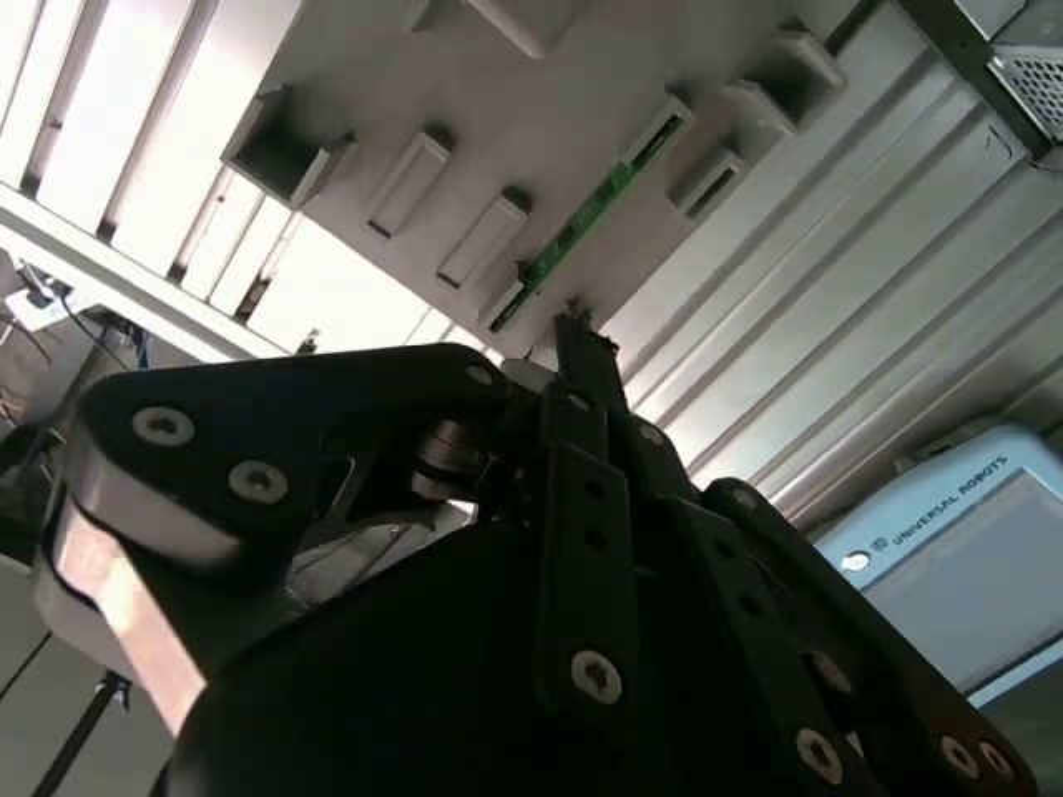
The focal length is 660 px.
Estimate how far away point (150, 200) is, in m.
0.338
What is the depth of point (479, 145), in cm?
31.7
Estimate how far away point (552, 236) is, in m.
0.340
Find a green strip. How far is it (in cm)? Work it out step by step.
Pixel: (622, 175)
Endpoints: (490, 325), (675, 116)
Span in the image = √((675 - 490)² + (325 - 116)²) = 279 px
Real span ≈ 13.3 cm
Depth = focal length × real span / span in the image = 660 × 13.3 / 279 = 31.5 cm
